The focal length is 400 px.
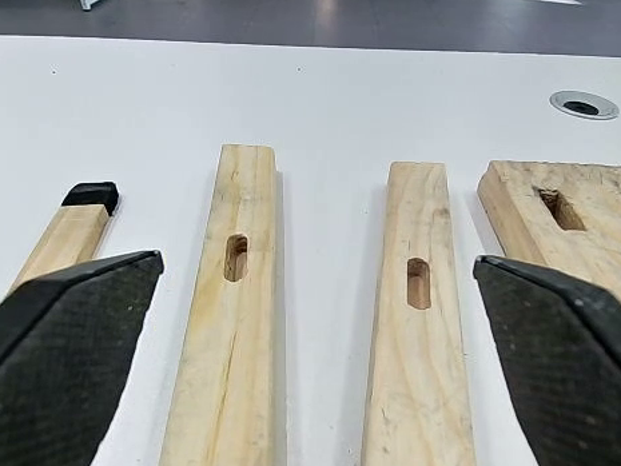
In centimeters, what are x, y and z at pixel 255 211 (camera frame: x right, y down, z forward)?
(-2.9, -1.1, 21.5)

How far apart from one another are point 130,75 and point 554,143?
0.390 meters

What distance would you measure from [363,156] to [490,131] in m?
0.118

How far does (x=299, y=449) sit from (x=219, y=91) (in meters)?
0.327

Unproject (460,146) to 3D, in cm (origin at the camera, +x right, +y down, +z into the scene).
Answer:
(11.8, -6.8, 31.6)

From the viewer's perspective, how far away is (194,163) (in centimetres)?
29.3

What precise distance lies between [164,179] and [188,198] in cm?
2.9

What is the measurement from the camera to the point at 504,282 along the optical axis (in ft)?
0.266

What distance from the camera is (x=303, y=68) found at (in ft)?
1.397

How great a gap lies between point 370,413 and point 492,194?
0.165m

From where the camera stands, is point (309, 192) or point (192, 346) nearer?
point (192, 346)

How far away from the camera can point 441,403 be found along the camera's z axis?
0.448ft

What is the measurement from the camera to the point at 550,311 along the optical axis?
66 mm

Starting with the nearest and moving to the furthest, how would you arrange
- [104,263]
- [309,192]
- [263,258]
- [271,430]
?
[104,263], [271,430], [263,258], [309,192]

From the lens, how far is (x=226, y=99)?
14.66 inches

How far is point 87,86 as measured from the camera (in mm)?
387

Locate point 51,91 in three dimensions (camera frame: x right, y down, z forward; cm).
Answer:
(-23.1, -12.7, 37.8)

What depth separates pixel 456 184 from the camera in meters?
0.275

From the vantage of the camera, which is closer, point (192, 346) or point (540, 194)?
point (192, 346)

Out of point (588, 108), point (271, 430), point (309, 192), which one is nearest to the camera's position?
point (271, 430)

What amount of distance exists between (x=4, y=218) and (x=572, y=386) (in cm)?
28.8

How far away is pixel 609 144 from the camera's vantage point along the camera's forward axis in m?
0.321

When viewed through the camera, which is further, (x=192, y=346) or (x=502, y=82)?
(x=502, y=82)
